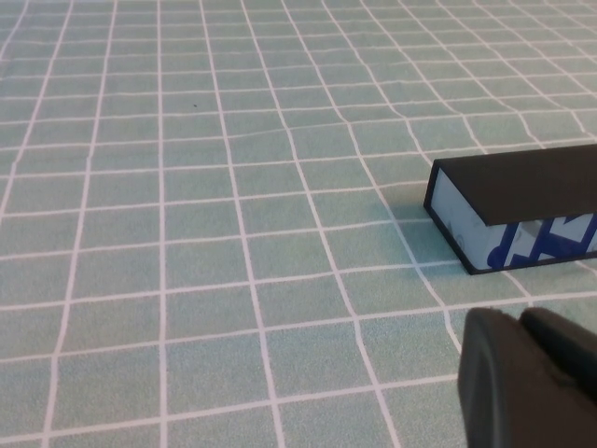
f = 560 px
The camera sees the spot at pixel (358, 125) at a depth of 455 mm.
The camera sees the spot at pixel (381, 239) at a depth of 345 mm.
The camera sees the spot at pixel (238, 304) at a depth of 300 mm.
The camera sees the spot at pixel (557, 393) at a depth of 76 mm.
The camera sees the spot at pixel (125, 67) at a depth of 527 mm.
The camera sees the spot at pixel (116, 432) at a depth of 242 mm.
